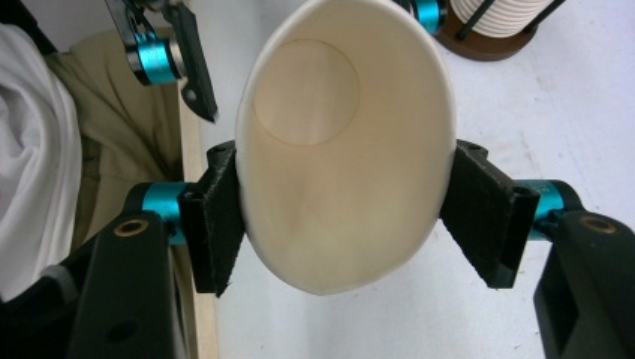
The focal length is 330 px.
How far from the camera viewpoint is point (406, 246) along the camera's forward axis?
0.360 feet

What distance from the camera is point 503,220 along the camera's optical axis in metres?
0.078

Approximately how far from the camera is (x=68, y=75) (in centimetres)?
33.2

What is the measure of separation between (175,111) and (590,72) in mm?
414

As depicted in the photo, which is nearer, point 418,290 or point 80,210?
point 418,290

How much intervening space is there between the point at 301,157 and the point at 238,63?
14.8 cm

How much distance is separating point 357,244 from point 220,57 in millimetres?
215

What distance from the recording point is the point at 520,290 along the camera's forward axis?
0.238m

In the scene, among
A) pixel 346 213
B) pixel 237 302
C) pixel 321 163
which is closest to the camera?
pixel 346 213

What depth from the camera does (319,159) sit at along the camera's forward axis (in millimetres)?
162

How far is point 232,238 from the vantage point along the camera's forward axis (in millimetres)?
89

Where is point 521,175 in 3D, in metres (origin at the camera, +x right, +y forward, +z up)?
(0.166, 0.262, 0.003)

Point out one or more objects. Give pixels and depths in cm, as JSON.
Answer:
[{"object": "paper cup", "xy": [345, 150], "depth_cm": 16.1}]

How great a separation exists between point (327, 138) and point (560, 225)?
0.366ft

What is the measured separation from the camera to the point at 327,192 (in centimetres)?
14.4

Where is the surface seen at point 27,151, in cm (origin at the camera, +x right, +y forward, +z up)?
(-22.8, 25.4, 2.1)

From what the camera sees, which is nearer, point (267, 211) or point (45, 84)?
point (267, 211)

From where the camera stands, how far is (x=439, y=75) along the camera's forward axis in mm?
93
